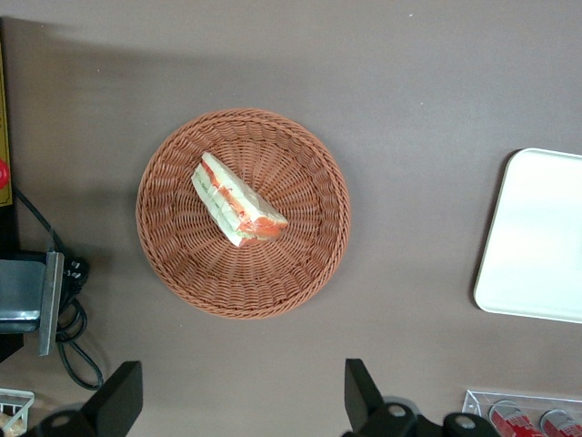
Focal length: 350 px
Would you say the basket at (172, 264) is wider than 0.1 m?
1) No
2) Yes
2
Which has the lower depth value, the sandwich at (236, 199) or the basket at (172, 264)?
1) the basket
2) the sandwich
2
